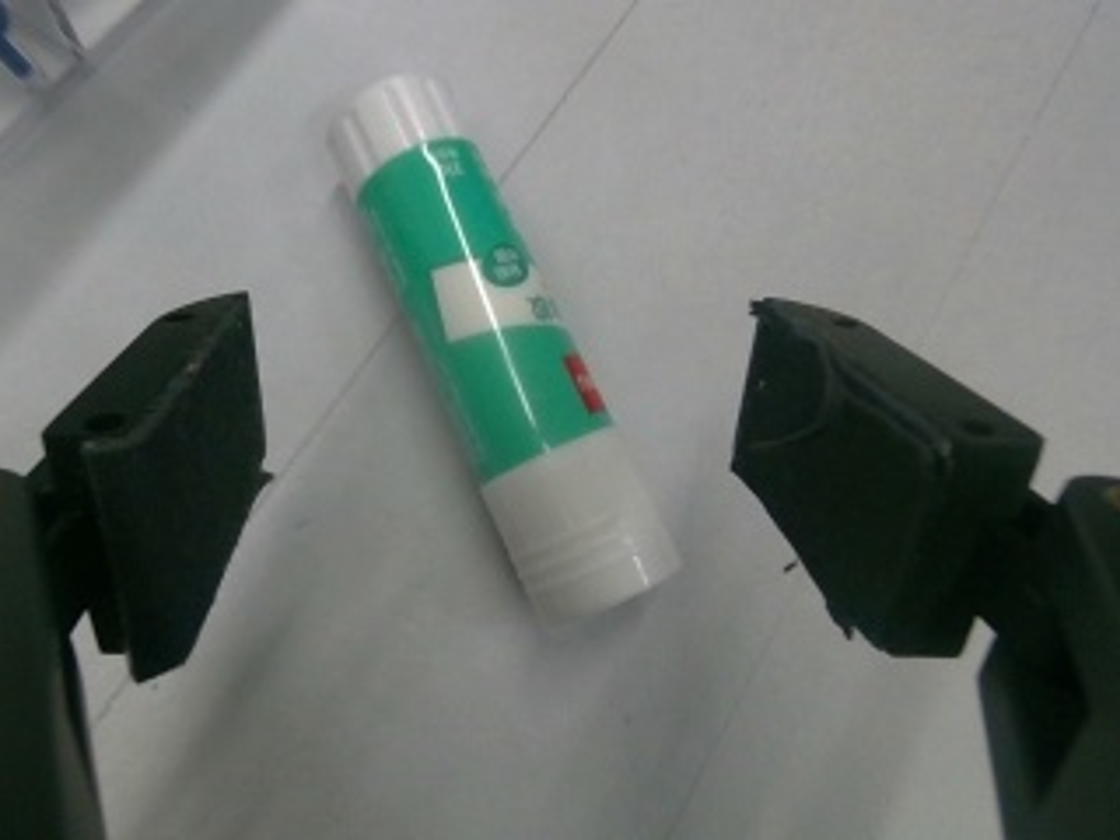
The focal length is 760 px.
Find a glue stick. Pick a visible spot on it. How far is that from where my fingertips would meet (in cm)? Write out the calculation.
Where the fingertips would meet: pixel (484, 387), depth ≈ 10.8 cm
Glue stick: pixel (502, 341), depth ≈ 12.4 cm
Ahead = object depth − fingertip depth = 12.4 − 10.8 = 1.6 cm
Right of the fingertips ≈ 0.4 cm
Down from the fingertips ≈ -0.8 cm
Total distance = √(ahead² + right² + down²) = √(1.6² + 0.4² + (-0.8)²) = 1.8 cm
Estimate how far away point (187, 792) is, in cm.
12.5
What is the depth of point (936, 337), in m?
0.159
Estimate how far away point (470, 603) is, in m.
0.137
